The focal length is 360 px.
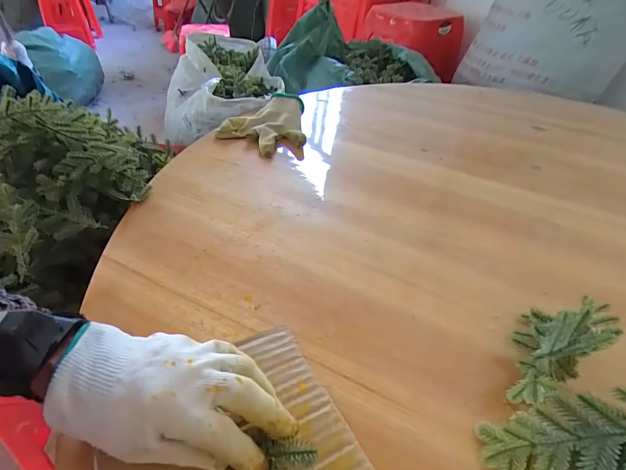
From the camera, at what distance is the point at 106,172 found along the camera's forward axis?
1.395 ft

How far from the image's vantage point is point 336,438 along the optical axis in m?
0.265

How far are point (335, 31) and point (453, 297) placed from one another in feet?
3.760

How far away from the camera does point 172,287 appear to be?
35.2 cm

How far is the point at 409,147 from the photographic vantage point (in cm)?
63.3

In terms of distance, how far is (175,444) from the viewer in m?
0.207

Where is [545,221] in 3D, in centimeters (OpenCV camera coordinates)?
(29.9, -1.8, 50.3)

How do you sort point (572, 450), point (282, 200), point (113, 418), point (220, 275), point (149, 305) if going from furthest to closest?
point (282, 200)
point (220, 275)
point (149, 305)
point (572, 450)
point (113, 418)

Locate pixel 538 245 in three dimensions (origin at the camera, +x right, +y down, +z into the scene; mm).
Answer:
(268, 12, 463)

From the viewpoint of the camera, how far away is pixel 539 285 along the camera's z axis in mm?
412

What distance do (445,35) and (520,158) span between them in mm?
1118

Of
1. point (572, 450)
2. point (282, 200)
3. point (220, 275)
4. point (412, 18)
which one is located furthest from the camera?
point (412, 18)

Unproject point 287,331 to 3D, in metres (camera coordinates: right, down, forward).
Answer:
(-0.025, 0.089, 0.329)

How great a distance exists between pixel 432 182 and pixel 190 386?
17.94 inches

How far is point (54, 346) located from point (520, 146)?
0.771 metres

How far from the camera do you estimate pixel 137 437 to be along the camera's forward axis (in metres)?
0.198

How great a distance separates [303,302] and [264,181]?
0.219 meters

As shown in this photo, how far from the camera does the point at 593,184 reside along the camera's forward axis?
1.983 feet

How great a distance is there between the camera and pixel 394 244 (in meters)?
0.441

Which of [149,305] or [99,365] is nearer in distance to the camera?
[99,365]

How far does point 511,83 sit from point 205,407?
1393 mm

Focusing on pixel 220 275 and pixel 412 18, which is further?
pixel 412 18
